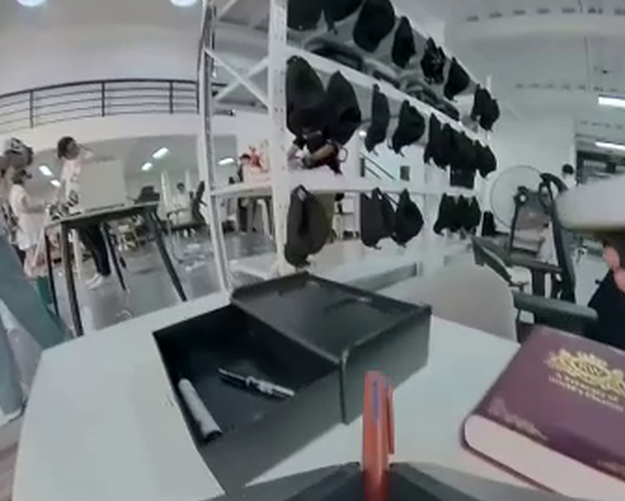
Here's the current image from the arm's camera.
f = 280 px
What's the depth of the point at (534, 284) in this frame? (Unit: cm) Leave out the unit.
93.1
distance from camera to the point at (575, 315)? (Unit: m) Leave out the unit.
0.448
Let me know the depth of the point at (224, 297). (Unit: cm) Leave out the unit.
60.2
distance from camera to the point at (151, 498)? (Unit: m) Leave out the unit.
0.155
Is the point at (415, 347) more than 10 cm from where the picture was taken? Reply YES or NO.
YES.
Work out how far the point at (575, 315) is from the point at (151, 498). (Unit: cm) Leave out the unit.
78.5
